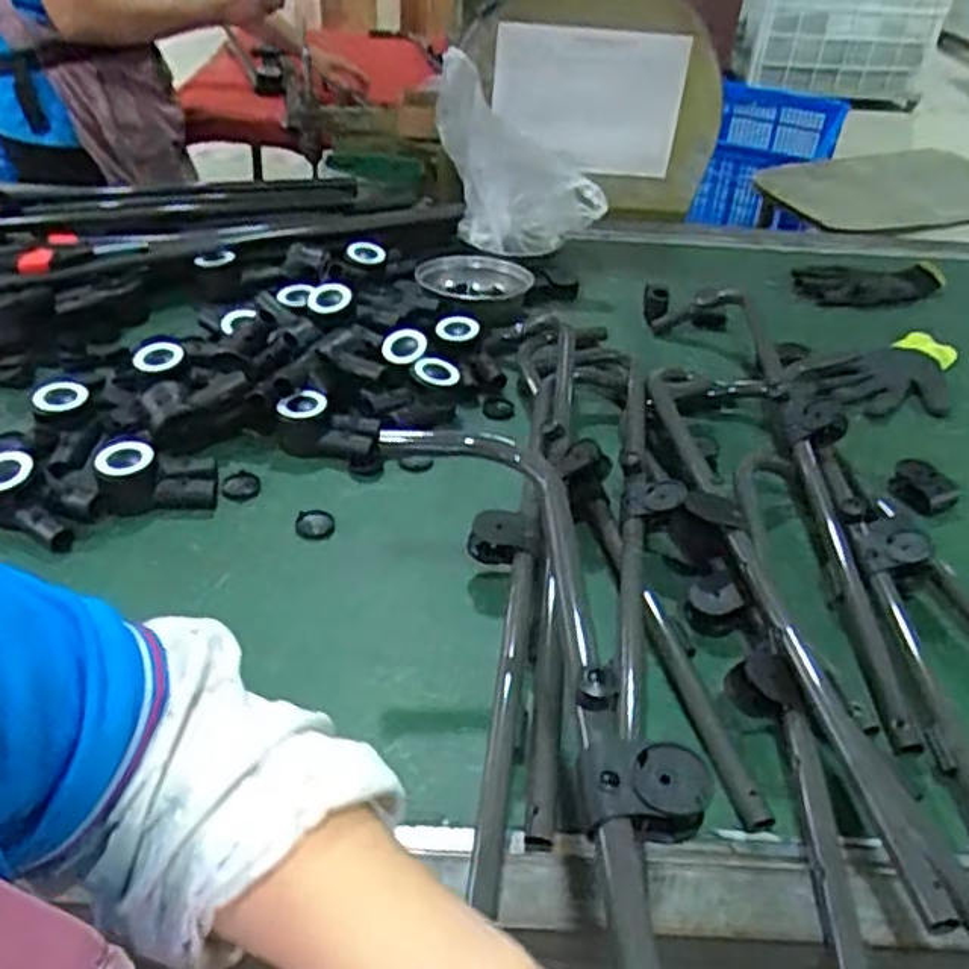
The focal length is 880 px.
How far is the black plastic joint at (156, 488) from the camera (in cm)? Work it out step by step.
Opposite edges: (95, 479), (217, 470)
Physical size ≈ 11.2 cm
Size in pixels = √((217 - 95)² + (479 - 470)²) = 122 px
Distance = focal length × physical size / size in pixels = 880 × 11.2 / 122 = 80.8 cm
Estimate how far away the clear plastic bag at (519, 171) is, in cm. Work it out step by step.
Opposite edges: (444, 54), (606, 214)
Physical size ≈ 29.2 cm
Size in pixels = √((606 - 444)² + (214 - 54)²) = 228 px
Distance = focal length × physical size / size in pixels = 880 × 29.2 / 228 = 112.7 cm
